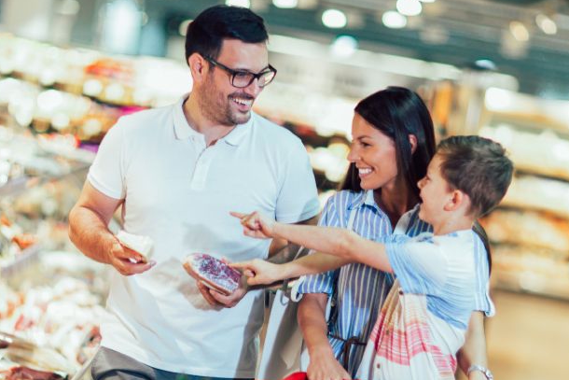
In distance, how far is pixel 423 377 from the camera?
2.17m

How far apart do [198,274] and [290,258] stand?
1.84ft

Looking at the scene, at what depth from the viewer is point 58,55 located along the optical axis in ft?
30.1

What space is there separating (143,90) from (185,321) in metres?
7.16

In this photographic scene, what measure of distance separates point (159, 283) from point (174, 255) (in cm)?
9

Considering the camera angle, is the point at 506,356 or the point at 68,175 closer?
the point at 68,175

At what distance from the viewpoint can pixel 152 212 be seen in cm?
254

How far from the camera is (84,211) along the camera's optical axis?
2627 millimetres

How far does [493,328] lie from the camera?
34.9ft

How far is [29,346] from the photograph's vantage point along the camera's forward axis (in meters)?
3.46

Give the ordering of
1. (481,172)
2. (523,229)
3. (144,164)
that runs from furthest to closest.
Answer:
(523,229), (144,164), (481,172)

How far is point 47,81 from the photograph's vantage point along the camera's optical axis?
9076 mm

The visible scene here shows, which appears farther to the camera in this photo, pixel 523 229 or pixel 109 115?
pixel 523 229

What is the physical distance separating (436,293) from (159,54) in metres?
20.9

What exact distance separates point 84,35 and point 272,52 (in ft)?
19.5

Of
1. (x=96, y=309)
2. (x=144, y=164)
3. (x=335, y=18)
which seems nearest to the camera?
(x=144, y=164)

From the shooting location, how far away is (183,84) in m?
9.12

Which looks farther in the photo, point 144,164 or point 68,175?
point 68,175

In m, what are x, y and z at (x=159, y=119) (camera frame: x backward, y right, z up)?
(-2.65, -0.36, 0.20)

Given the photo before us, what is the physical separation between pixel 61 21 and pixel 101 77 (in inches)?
172

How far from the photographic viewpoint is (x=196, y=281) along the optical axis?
2476 millimetres

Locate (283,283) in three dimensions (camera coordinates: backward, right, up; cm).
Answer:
(-263, 0, -27)

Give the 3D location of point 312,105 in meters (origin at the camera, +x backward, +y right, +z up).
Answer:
(-8.83, 0.26, 0.81)
